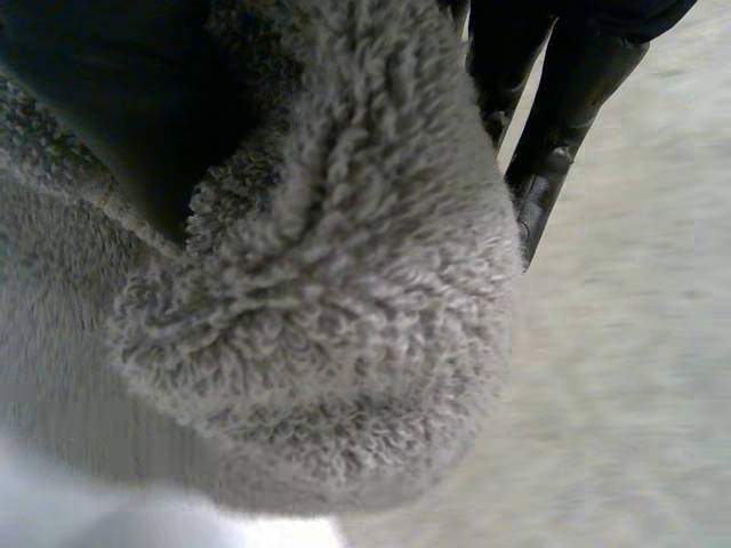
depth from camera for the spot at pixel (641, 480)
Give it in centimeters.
42.3 centimeters
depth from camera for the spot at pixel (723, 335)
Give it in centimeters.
43.1 centimeters
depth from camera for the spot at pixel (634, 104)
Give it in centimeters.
50.0 centimeters
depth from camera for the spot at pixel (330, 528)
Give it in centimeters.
48.1 centimeters
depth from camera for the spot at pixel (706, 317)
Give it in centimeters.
43.8 centimeters
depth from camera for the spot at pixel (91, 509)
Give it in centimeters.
24.9 centimeters
